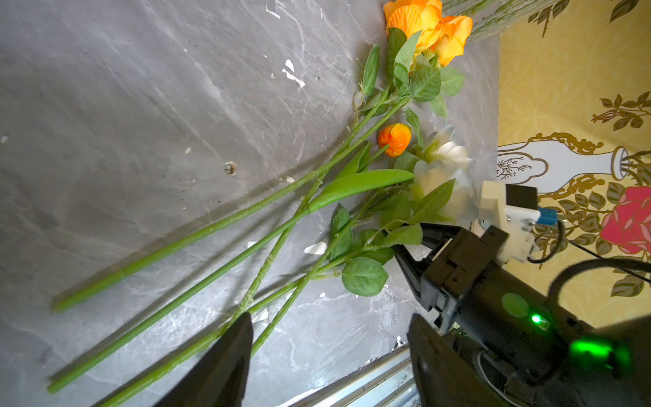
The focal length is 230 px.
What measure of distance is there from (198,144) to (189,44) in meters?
0.063

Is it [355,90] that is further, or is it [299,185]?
[355,90]

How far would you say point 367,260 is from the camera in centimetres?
21.2

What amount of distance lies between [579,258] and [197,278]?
748 mm

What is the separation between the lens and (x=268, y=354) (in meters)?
0.188

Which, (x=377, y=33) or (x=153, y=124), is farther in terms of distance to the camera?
(x=377, y=33)

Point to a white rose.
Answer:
(443, 169)

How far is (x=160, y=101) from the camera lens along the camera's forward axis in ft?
0.470

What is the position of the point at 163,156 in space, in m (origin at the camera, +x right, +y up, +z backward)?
(-0.104, 0.025, -0.144)

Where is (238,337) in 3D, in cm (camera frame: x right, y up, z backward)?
(-3.3, -4.9, -8.5)

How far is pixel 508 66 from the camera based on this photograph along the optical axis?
64.2 centimetres

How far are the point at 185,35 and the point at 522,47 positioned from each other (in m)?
0.835

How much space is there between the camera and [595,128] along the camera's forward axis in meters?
0.508

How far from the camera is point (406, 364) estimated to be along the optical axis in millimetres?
308

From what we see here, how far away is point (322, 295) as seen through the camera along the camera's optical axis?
0.223m

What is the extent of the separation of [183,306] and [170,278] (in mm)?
20

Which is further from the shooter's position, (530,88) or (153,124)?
(530,88)

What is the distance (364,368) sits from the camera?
261mm
